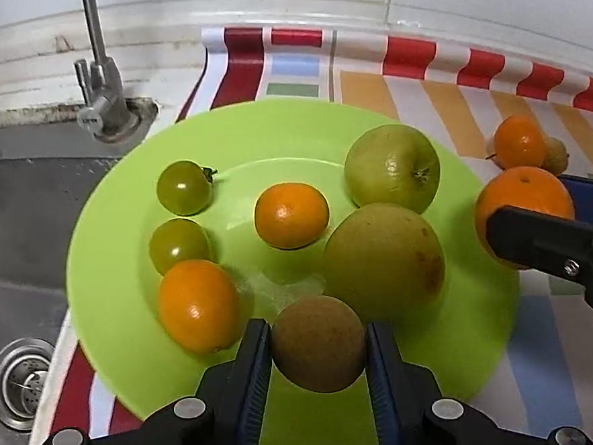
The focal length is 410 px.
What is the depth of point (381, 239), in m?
0.152
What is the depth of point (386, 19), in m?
0.329
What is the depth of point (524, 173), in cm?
14.3
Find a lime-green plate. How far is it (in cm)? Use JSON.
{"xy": [260, 144], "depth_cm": 25.1}
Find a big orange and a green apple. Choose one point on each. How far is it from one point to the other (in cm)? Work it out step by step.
Big orange: at (197, 293), depth ≈ 15.1 cm
Green apple: at (391, 166), depth ≈ 19.2 cm
Difference in the image plane ≈ 9.7 cm
Depth difference = 19.2 - 15.1 = 4.1 cm
Total distance = √(difference in the image plane² + depth difference²) = √(9.7² + 4.1²) = 10.5 cm
